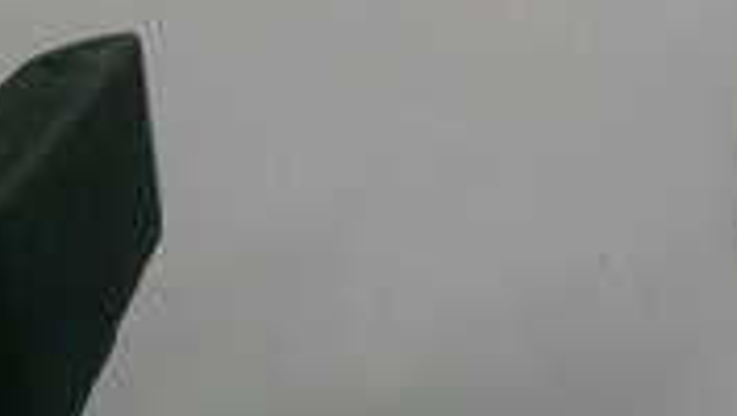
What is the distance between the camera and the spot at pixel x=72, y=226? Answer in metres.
Maybe 0.085 metres.

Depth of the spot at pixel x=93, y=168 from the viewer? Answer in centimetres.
Estimated at 9.0 centimetres.

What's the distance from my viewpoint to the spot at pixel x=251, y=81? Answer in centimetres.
It's roughly 20.3 centimetres from the lens.

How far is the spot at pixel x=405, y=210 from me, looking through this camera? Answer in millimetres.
The depth is 179 millimetres.

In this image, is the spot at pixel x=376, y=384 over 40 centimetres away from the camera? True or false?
false

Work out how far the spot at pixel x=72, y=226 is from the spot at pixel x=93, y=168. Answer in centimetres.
Around 0.7 centimetres.

